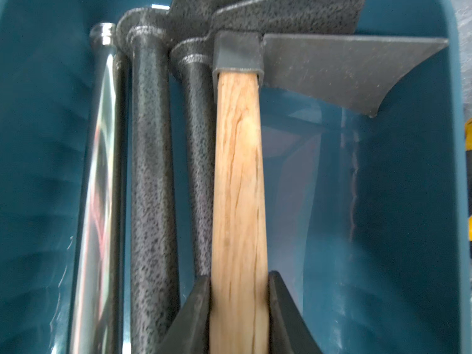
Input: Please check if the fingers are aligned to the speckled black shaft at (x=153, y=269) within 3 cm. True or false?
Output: false
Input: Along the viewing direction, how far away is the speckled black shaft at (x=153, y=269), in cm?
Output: About 9.7 cm from the camera.
